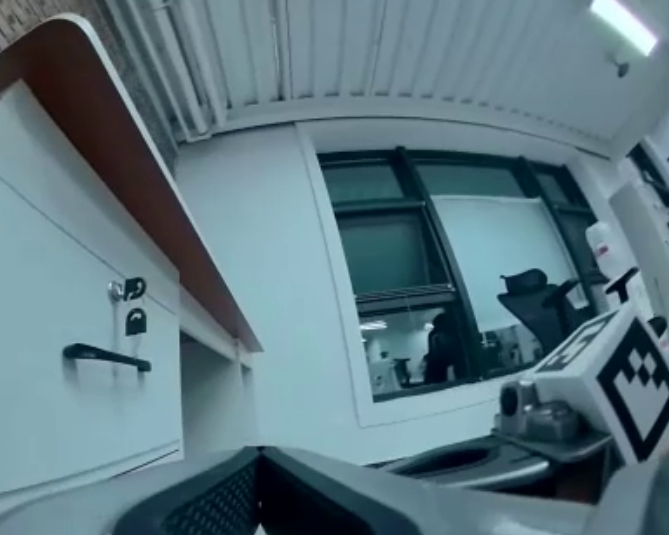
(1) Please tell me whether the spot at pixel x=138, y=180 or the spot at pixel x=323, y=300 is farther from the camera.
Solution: Between the spot at pixel x=138, y=180 and the spot at pixel x=323, y=300, the more distant from the lens is the spot at pixel x=323, y=300.
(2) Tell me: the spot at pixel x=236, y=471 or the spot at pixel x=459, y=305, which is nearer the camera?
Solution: The spot at pixel x=236, y=471 and the spot at pixel x=459, y=305 differ in depth, and the closer of them is the spot at pixel x=236, y=471.
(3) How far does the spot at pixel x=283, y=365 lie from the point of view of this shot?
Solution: The camera is separated from the spot at pixel x=283, y=365 by 1.35 metres.
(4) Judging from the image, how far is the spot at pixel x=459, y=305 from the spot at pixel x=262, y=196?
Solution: The spot at pixel x=262, y=196 lies at a distance from the spot at pixel x=459, y=305 of about 1.67 metres.
